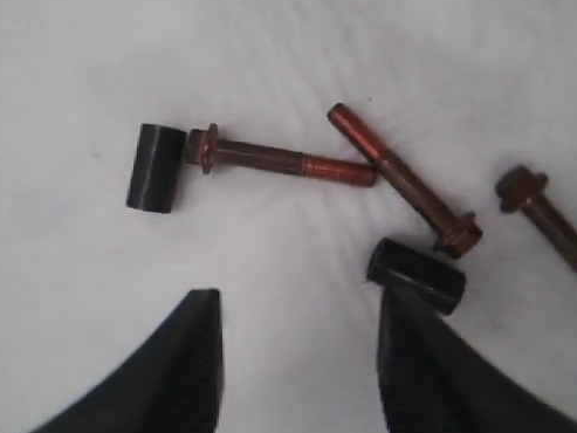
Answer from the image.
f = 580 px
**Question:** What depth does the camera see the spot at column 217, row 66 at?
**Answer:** ~22.8 cm

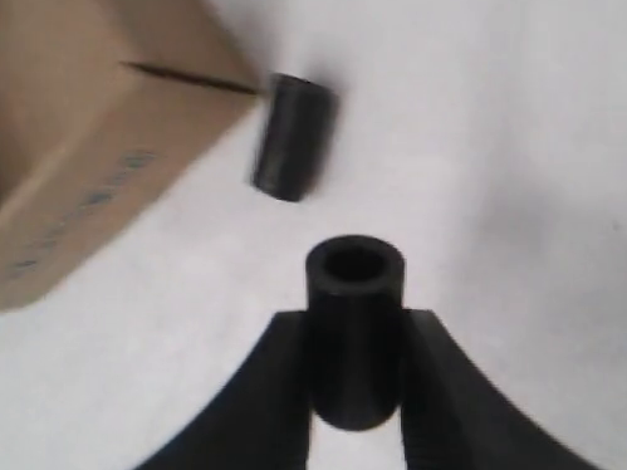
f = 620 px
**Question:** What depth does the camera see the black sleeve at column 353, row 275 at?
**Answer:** ~11.6 cm

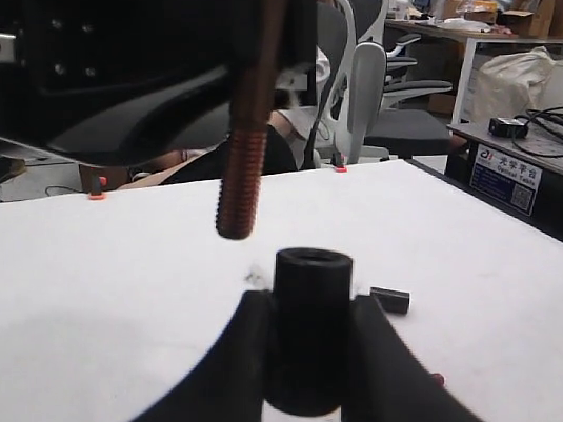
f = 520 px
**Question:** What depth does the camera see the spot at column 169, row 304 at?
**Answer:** ~44.0 cm

